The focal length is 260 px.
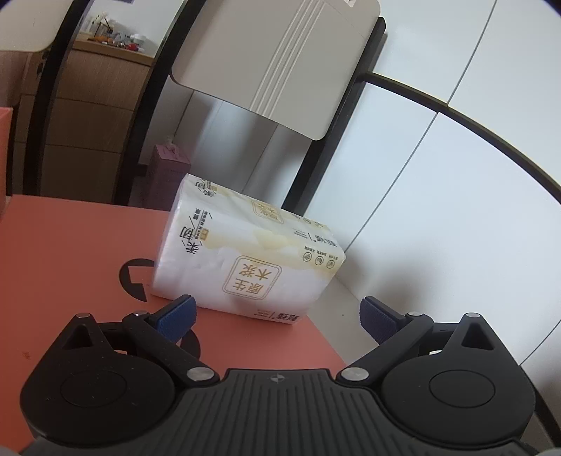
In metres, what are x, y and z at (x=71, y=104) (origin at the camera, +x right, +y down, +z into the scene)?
(-0.540, -0.344, 0.464)

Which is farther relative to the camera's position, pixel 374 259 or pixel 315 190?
pixel 315 190

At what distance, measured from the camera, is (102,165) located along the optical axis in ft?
2.084

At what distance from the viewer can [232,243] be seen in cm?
15.3

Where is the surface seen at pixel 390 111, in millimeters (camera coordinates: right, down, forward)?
(189, -206, 374)

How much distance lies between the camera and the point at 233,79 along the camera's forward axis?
27.9 centimetres

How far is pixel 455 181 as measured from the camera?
0.301 m

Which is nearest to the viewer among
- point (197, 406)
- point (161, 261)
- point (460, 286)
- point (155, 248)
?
point (197, 406)

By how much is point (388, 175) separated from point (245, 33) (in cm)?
29.0

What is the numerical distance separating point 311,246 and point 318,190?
0.328 meters

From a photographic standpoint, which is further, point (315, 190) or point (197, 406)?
point (315, 190)

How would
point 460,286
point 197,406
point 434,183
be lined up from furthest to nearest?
point 434,183
point 460,286
point 197,406

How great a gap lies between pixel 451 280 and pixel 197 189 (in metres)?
0.335

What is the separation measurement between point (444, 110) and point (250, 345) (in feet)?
1.327

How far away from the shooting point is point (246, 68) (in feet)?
0.910

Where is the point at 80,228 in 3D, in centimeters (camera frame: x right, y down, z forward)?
(-16.4, -0.6, 17.3)

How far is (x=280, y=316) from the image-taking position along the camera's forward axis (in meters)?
0.194

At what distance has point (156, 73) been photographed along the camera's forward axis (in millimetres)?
220

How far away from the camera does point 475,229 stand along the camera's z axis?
10.99 inches

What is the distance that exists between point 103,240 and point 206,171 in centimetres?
69.5

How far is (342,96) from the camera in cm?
39.0

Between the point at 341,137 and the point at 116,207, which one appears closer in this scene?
the point at 116,207

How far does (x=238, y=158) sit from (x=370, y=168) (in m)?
0.413
